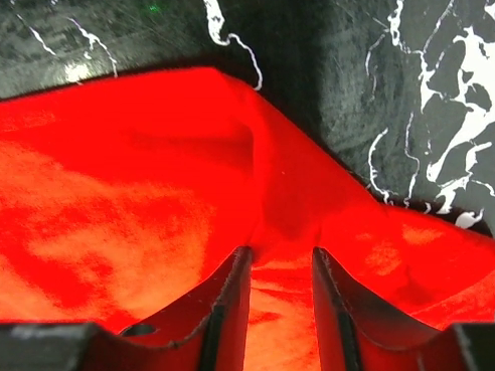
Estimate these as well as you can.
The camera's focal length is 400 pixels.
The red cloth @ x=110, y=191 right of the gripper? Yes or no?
No
